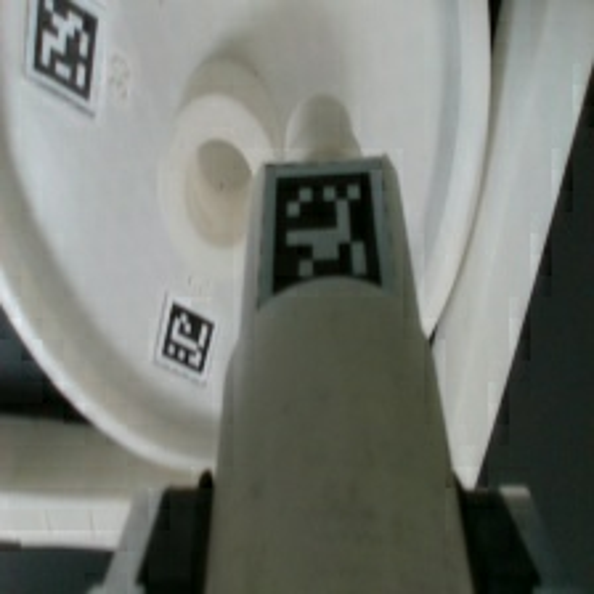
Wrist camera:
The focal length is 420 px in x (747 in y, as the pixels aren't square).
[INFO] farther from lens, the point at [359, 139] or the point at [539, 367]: The point at [539, 367]
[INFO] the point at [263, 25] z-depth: 159 mm
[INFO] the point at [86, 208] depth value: 178 mm
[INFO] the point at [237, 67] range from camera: 163 mm
